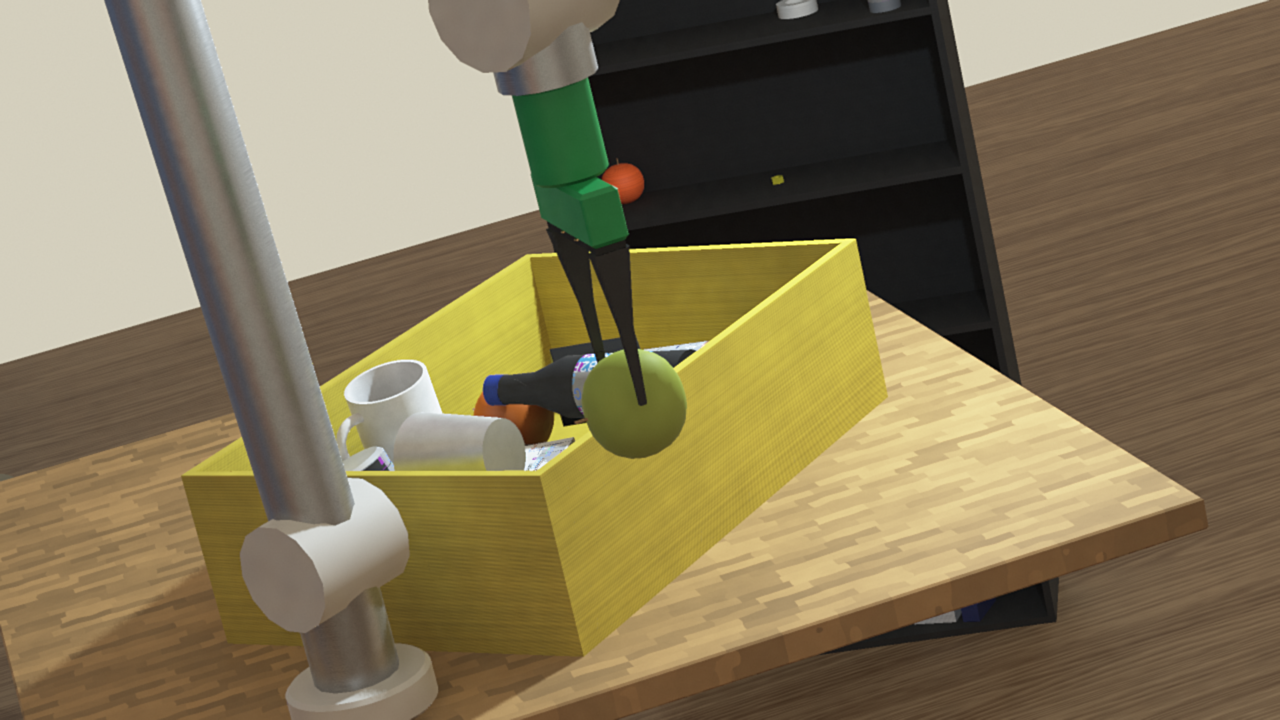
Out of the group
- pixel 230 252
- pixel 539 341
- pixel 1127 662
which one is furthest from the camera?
pixel 1127 662

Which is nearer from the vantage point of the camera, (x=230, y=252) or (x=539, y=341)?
(x=230, y=252)

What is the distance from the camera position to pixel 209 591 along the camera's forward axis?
3058 mm

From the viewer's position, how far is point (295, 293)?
750.8 centimetres

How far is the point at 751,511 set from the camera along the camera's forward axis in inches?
115.57

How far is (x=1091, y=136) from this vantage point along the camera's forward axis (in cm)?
728.3

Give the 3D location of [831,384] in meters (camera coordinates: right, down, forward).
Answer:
(0.188, 0.024, 3.069)

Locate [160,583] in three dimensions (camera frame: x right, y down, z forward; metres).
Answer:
(-0.477, 0.223, 3.111)

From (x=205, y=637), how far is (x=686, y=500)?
0.48 meters

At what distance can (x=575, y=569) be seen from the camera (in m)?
2.69

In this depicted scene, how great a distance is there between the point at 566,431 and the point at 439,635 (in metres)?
0.54

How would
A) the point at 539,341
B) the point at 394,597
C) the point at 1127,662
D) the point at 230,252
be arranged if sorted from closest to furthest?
the point at 230,252
the point at 394,597
the point at 539,341
the point at 1127,662

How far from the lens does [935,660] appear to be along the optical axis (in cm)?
466.8

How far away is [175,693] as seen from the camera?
2821 millimetres

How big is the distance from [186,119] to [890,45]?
2.25 meters

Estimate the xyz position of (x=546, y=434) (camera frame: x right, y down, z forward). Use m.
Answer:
(-0.092, 0.073, 3.063)

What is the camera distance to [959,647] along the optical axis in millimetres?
4694

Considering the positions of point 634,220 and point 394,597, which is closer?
point 394,597

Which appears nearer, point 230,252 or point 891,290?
point 230,252

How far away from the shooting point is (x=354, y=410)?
9.706 ft

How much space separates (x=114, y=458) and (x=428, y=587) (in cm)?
89.4

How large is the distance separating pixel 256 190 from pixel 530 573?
1.355ft

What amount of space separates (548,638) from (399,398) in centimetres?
34.3
